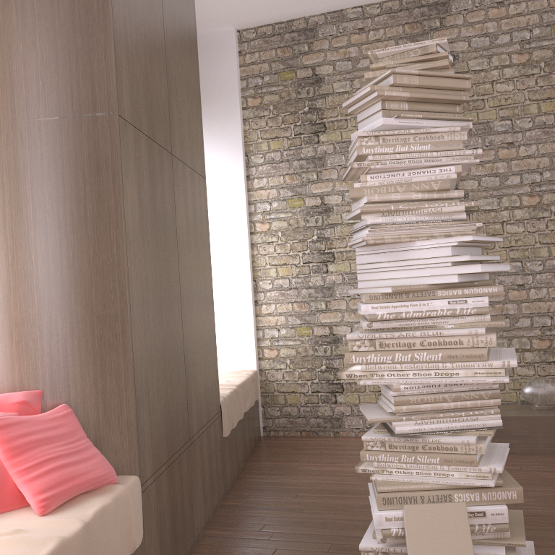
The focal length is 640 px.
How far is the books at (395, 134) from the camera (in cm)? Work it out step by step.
Opposite edges: (351, 142), (467, 130)
Physical size: about 46.9 cm
Apparent size = sqrt((467 - 351)^2 + (142 - 130)^2) = 117 px
Distance from the camera = focal length * physical size / apparent size = 640 * 46.9 / 117 = 256.5 cm
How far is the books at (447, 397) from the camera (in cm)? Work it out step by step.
Opposite edges: (383, 396), (499, 397)
Physical size: about 45.6 cm
Apparent size = sqrt((499 - 383)^2 + (397 - 396)^2) = 116 px
Distance from the camera = focal length * physical size / apparent size = 640 * 45.6 / 116 = 251.6 cm
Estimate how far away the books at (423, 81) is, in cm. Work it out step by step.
Opposite edges: (378, 82), (470, 88)
Physical size: about 37.3 cm
Apparent size = sqrt((470 - 378)^2 + (88 - 82)^2) = 92 px
Distance from the camera = focal length * physical size / apparent size = 640 * 37.3 / 92 = 259.5 cm
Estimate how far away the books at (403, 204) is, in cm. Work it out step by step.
Opposite edges: (360, 208), (459, 201)
Physical size: about 39.6 cm
Apparent size = sqrt((459 - 360)^2 + (208 - 201)^2) = 99 px
Distance from the camera = focal length * physical size / apparent size = 640 * 39.6 / 99 = 256.0 cm
